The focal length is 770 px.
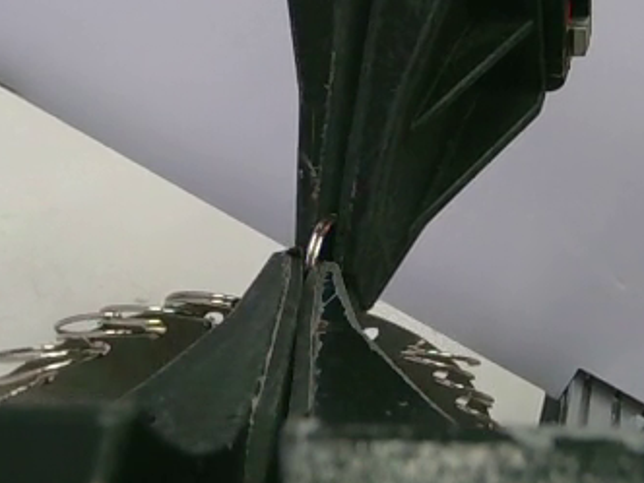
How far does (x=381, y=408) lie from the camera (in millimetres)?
80

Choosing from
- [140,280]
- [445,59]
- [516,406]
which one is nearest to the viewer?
[445,59]

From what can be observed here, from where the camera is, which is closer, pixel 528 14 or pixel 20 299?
pixel 528 14

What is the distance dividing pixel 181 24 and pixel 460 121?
2.094 ft

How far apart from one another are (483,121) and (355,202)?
0.051 meters

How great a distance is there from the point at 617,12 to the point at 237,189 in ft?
1.332

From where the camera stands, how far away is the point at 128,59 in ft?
2.626

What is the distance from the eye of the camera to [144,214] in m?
0.706

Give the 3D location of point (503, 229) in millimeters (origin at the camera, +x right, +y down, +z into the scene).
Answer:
(169, -12, 712)

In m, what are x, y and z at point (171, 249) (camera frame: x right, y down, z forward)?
(-0.131, 0.006, 0.672)

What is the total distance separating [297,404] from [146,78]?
76.5 centimetres

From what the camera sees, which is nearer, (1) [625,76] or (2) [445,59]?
(2) [445,59]

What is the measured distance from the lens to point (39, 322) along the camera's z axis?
1.763ft

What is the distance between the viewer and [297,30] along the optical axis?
0.519 feet

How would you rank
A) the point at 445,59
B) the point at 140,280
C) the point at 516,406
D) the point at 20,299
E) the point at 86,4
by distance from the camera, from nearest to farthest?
the point at 445,59 < the point at 20,299 < the point at 140,280 < the point at 516,406 < the point at 86,4

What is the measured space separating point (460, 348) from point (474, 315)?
4.5cm

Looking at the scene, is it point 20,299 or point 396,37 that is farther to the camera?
point 20,299

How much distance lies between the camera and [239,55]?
751 mm

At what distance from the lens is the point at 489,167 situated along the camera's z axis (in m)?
0.698

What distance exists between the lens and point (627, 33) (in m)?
0.615

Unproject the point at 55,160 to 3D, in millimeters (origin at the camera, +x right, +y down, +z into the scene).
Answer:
(-256, -79, 730)

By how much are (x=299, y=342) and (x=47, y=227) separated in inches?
22.67

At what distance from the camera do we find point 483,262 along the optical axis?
0.731 meters
